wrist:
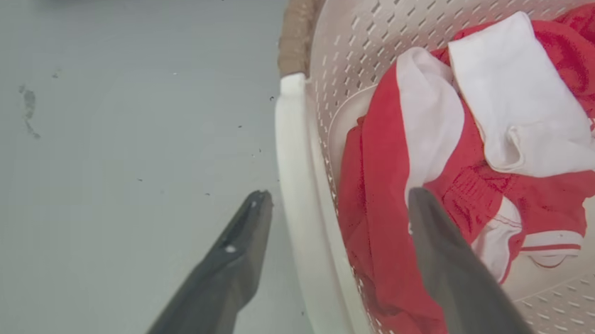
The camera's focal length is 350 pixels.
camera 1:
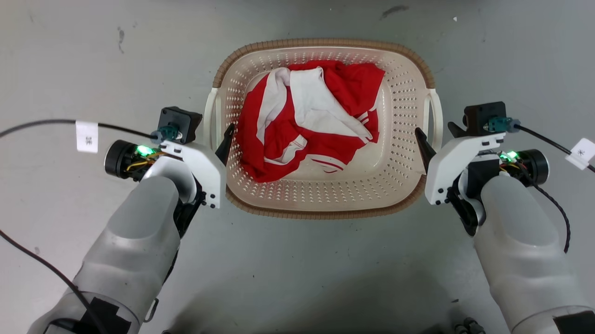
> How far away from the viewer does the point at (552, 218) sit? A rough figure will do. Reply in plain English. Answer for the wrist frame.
23 cm from the camera.
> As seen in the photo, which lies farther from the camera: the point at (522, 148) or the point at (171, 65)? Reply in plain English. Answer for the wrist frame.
The point at (171, 65) is farther.
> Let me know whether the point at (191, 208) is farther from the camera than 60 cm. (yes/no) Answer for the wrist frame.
no
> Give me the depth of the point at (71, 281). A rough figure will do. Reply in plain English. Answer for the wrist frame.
Around 29 cm.
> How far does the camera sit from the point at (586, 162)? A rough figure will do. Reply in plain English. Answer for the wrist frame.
Roughly 22 cm.
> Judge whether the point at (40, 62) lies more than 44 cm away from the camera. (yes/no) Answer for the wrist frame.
no
